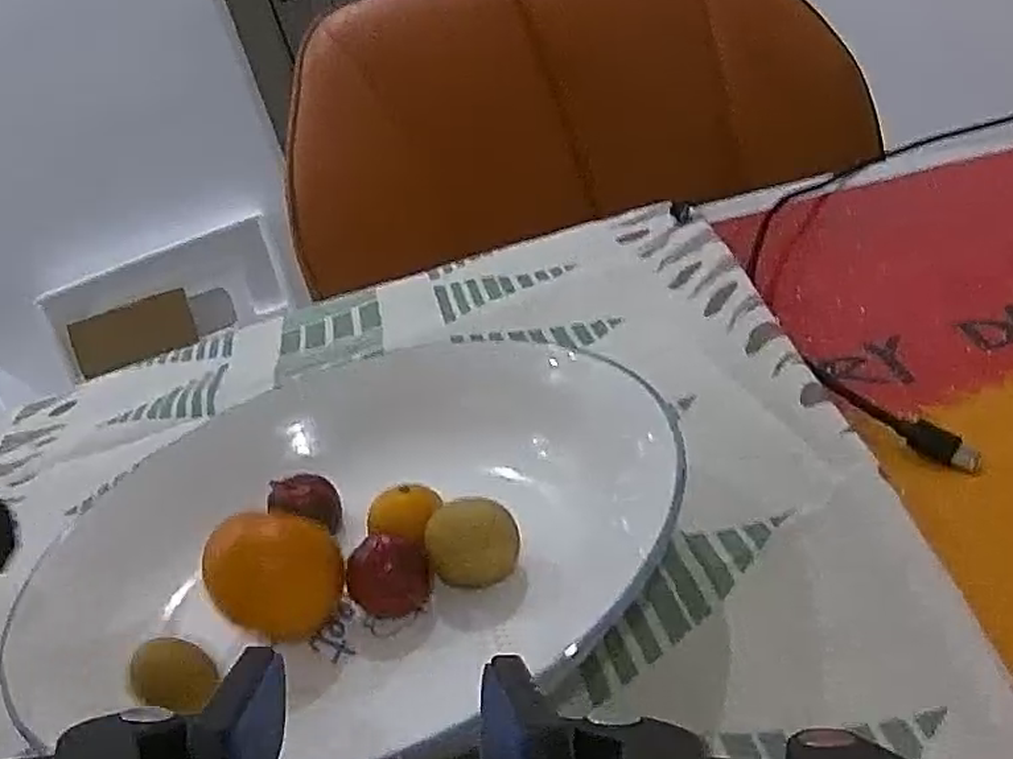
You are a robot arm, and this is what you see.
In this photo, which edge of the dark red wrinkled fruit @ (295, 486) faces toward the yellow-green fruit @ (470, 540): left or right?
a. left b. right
b
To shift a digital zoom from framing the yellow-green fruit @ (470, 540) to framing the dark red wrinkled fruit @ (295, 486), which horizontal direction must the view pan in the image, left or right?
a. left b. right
a
